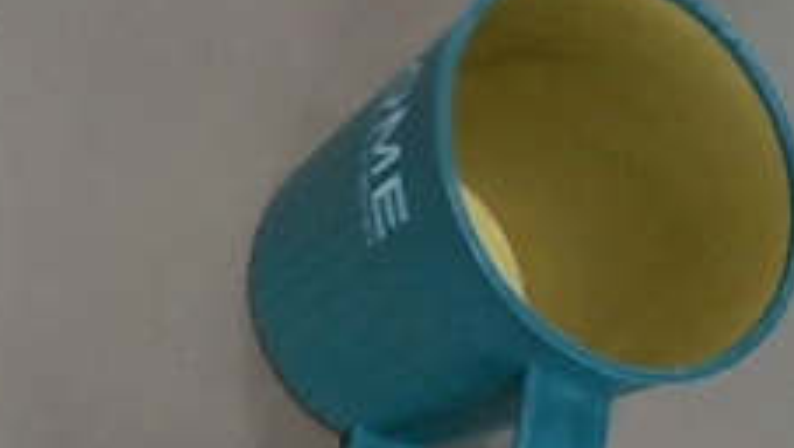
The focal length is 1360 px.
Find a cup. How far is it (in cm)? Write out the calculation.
Pixel: (550, 225)
Endpoints: (343, 442), (741, 43)
Size in pixels = √((741 - 343)² + (442 - 43)²) = 564 px
True size ≈ 11.6 cm
Depth = focal length · true size / size in pixels = 1360 · 11.6 / 564 = 28.0 cm
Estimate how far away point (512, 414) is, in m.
0.251
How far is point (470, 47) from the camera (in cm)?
26.7
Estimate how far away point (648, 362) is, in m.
0.254
